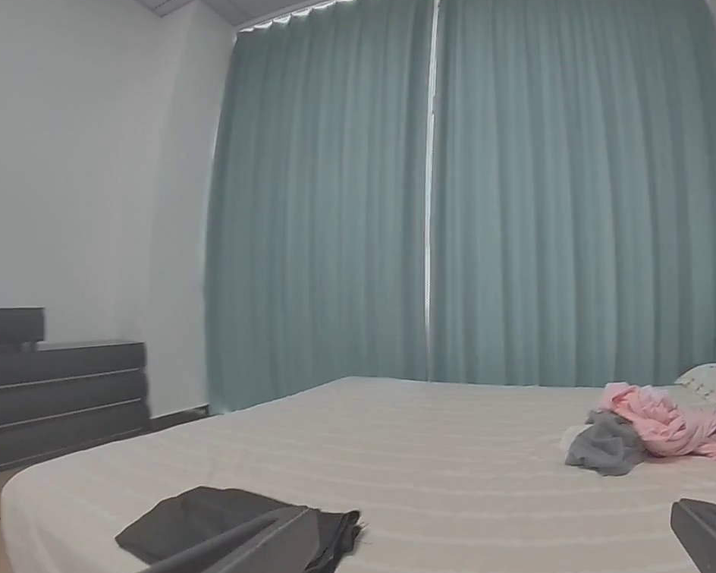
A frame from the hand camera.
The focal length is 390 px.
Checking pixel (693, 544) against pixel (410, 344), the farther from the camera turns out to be pixel (410, 344).
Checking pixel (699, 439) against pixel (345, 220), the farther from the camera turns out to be pixel (345, 220).
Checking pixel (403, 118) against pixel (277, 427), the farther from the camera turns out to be pixel (403, 118).
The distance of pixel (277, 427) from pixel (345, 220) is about 1.50 m.
